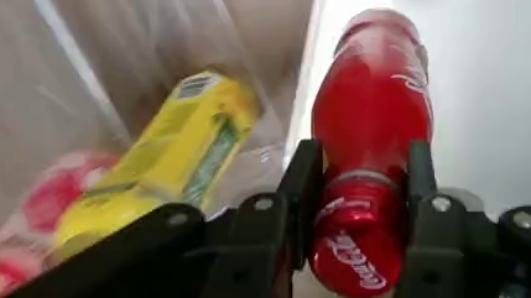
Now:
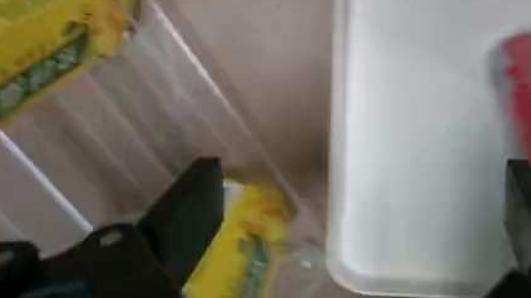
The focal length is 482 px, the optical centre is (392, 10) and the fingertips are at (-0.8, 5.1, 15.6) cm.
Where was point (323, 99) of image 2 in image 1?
[303, 15]
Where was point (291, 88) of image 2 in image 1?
[278, 1]
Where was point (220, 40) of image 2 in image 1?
out of view
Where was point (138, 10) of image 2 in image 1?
out of view
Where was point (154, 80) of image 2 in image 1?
out of view
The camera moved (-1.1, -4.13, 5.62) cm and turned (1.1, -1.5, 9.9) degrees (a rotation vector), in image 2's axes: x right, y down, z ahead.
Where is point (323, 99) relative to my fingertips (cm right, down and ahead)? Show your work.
Same point in image 1: (303, 15)
Lens distortion: small
Without the rotation = (303, 15) rotated by (-1.1, 1.5, -9.9) degrees = (319, 38)
Disparity in y = 38 - 99 = -61 px
Pixels from centre = 38 - 10 = 28 px
Depth = (focal length * move down - pixels from centre * move ahead) / disparity = (482 * (-4.13) - 28 * 5.62) / (-61) = (-1990.66 - 157.36) / (-61) = -2148.02 / (-61) = 35.2 cm
Right of the camera = (x - centre x) * depth / focal length = (323 - 392) * 35.2 / 482 = -5.0 cm
Down from the camera = (y - centre y) * depth / focal length = (99 - 10) * 35.2 / 482 = 6.5 cm
Offset = (right, down, depth) - fingertips = (-5.0, 6.5, 35.2) - (-0.8, 5.1, 15.6) = (-4.2, 1.4, 19.6) cm
If I closed now, would that point be between the fingertips? no
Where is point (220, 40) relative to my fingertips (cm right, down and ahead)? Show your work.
Same point in image 1: out of view, so can't triangulate
Depth ≈ 33.2 cm
Right of the camera = (x - centre x) * depth / focal length = (220 - 392) * 33.2 / 482 = -11.8 cm
Down from the camera = (y - centre y) * depth / focal length = (40 - 10) * 33.2 / 482 = 2.1 cm
Offset = (right, down, depth) - fingertips = (-11.8, 2.1, 33.2) - (-0.8, 5.1, 15.6) = (-11.0, -3.0, 17.6) cm
If I closed now, would that point be between the fingertips? no
